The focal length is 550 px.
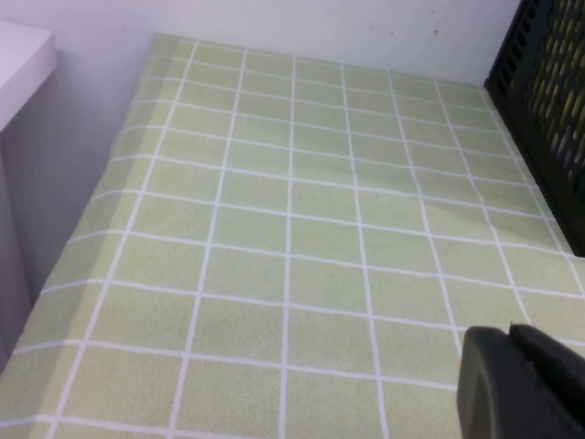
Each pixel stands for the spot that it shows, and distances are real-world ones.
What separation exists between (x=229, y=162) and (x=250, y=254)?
9.8 centimetres

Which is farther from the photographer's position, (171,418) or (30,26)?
(30,26)

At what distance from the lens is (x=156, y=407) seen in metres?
0.248

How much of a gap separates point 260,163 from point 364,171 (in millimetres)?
80

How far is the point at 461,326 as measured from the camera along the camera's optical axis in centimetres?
31.6

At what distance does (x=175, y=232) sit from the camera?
13.27 inches

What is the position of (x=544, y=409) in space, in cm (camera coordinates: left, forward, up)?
(-3.7, 8.2, -2.7)

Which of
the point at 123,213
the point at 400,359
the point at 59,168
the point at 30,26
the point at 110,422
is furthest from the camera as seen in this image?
the point at 59,168

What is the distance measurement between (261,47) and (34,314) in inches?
14.73

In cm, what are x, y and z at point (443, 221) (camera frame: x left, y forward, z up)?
(-10.5, 39.2, 0.2)

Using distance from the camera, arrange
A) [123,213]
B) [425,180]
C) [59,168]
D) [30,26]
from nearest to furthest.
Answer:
[123,213] < [425,180] < [30,26] < [59,168]

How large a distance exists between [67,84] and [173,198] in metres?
0.306

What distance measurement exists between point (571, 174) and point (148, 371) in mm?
330

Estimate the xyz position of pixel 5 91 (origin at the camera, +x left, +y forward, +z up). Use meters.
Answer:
(0.238, 0.462, 0.111)

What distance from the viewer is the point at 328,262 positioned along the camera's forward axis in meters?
0.340

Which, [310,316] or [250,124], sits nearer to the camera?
[310,316]

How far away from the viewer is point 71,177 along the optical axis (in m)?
0.670

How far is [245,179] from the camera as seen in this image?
39.1 cm

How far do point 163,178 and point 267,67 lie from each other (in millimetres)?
212

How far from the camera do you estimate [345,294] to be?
1.050 feet

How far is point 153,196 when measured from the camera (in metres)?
0.360

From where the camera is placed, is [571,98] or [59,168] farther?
[59,168]

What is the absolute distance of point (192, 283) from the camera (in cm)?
30.8
